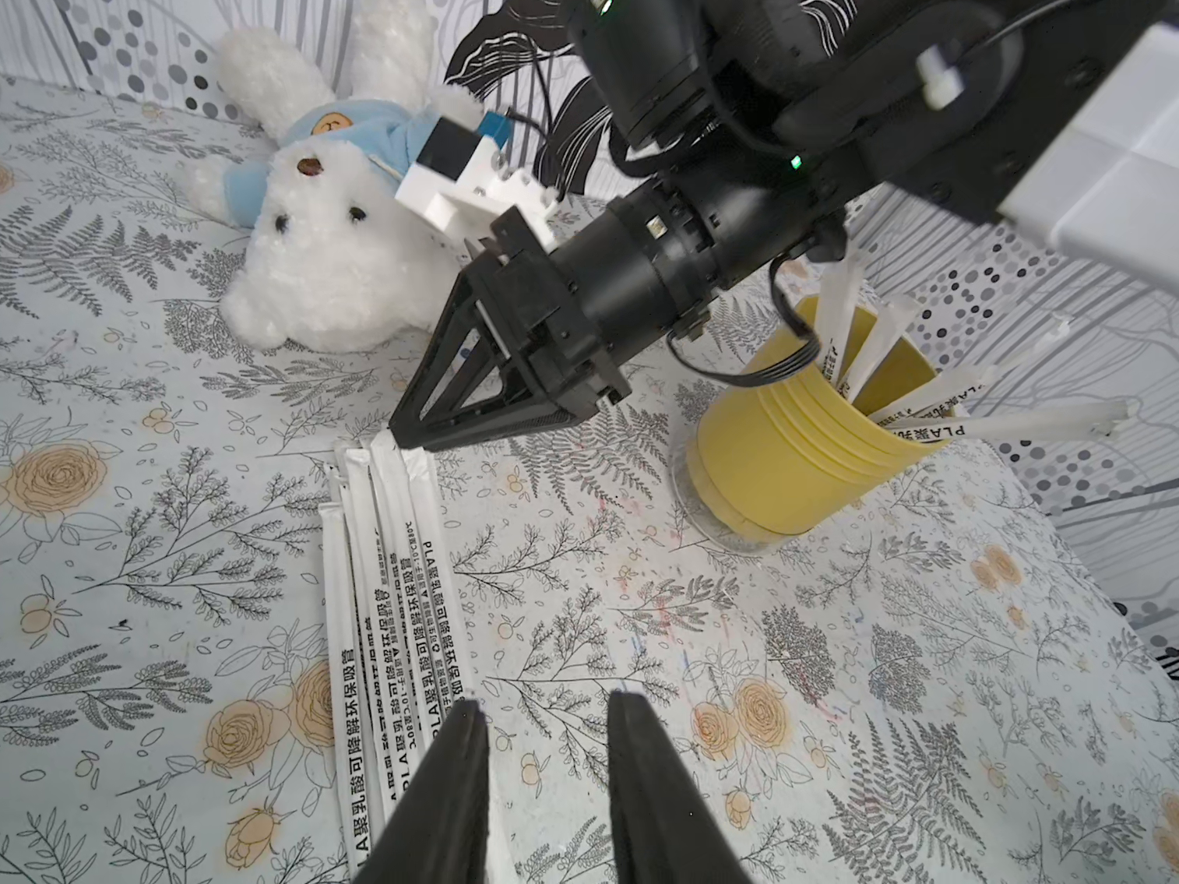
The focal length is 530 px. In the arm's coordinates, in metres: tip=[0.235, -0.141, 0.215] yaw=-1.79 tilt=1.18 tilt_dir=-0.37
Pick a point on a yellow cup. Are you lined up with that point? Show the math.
Yellow cup: at (784, 453)
Where the gripper would land, going straight down: (392, 819)
Error right in the image ≈ 0.185 m
Error up in the image ≈ 0.162 m
Image right, in the arm's axes = (cos(yaw), sin(yaw)) = (cos(-1.79), sin(-1.79)) = (-0.217, -0.976)
Image up, in the arm's axes = (-sin(yaw), cos(yaw)) = (0.976, -0.217)
Move = error right × image right + error up × image up = 0.185 × (-0.217, -0.976) + 0.162 × (0.976, -0.217) = (0.118, -0.216) m
Goal = tip + move = (0.235, -0.141) + (0.118, -0.216) = (0.353, -0.357) m
Length of the move = √(0.118² + (-0.216)²) = 0.246 m
Lined up (within 0.02 m)? 0.246 ≥ 0.02, so no
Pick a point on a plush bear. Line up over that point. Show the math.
Plush bear: at (348, 272)
Where the gripper would land, going straight down: (392, 819)
Error right in the image ≈ -0.081 m
Error up in the image ≈ 0.246 m
Image right, in the arm's axes = (cos(yaw), sin(yaw)) = (cos(-1.79), sin(-1.79)) = (-0.217, -0.976)
Image up, in the arm's axes = (-sin(yaw), cos(yaw)) = (0.976, -0.217)
Move = error right × image right + error up × image up = -0.081 × (-0.217, -0.976) + 0.246 × (0.976, -0.217) = (0.258, 0.026) m
Goal = tip + move = (0.235, -0.141) + (0.258, 0.026) = (0.493, -0.115) m
Length of the move = √(0.258² + 0.026²) = 0.259 m
Lined up before the move (within 0.02 m)? 0.259 ≥ 0.02, so no
